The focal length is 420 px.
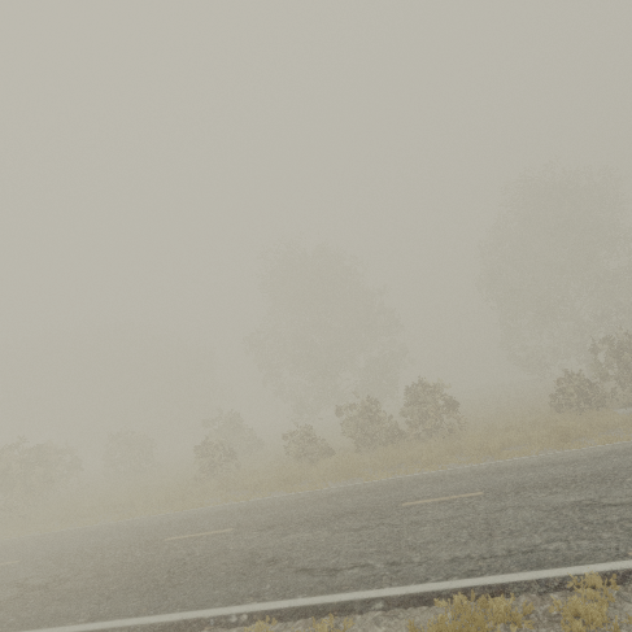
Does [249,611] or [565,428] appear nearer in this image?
[249,611]

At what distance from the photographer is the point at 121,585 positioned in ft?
26.3

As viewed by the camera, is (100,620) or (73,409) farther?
(73,409)

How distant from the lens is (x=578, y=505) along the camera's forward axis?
6.89 meters

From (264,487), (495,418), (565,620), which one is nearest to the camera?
(565,620)

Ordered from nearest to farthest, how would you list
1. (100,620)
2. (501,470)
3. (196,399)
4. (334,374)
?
(100,620) → (501,470) → (334,374) → (196,399)

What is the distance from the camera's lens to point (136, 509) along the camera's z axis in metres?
16.8

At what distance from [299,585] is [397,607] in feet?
5.57

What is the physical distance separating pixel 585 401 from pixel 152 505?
19021mm

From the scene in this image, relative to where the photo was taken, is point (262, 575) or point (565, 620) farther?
point (262, 575)

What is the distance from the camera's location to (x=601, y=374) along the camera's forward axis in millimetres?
19051

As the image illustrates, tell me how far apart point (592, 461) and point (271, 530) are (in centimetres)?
765

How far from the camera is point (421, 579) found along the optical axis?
574 centimetres

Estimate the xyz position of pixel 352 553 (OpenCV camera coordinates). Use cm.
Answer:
(65, 405, 709)

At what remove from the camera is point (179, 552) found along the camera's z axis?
9198 mm

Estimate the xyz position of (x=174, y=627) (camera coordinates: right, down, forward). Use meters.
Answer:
(-1.98, 4.46, 6.19)

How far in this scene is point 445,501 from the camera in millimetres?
8667

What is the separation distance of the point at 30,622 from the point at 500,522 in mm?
8028

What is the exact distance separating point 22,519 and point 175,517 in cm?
1042

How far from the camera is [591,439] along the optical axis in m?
13.0
